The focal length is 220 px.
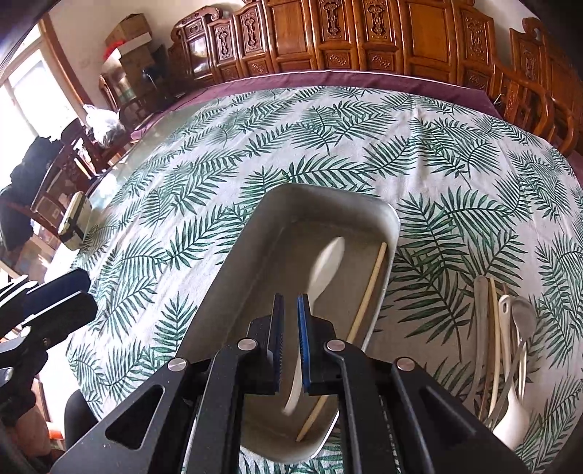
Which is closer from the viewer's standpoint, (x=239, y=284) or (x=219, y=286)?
(x=219, y=286)

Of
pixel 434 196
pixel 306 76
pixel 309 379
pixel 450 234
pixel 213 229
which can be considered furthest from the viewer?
pixel 306 76

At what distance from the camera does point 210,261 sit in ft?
0.81

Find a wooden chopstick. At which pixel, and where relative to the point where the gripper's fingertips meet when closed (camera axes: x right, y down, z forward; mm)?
[361,309], offset (59, 17, 48)

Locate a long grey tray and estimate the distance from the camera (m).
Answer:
[233, 263], 0.181 m

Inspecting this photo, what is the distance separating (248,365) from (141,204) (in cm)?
41.4

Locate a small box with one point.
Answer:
[74, 222]

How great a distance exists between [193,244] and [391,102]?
45.0 centimetres

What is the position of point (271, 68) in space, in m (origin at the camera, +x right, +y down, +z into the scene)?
(-0.107, -1.010, 0.980)

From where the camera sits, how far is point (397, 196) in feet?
0.77

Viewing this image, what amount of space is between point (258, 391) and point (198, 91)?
1.68 metres

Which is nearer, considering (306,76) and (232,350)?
(232,350)

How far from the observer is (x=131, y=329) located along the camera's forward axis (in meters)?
0.22

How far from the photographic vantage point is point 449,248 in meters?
0.19

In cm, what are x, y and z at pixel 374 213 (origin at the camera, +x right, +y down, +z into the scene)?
(7.2, -2.8, 18.1)

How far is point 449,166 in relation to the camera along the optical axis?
0.24m

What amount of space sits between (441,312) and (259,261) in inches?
7.00

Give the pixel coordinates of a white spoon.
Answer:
(324,269)

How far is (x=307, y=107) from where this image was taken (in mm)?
397

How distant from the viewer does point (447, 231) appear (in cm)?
19.5

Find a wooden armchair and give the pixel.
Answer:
[539,109]

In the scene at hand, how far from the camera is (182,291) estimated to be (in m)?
0.23
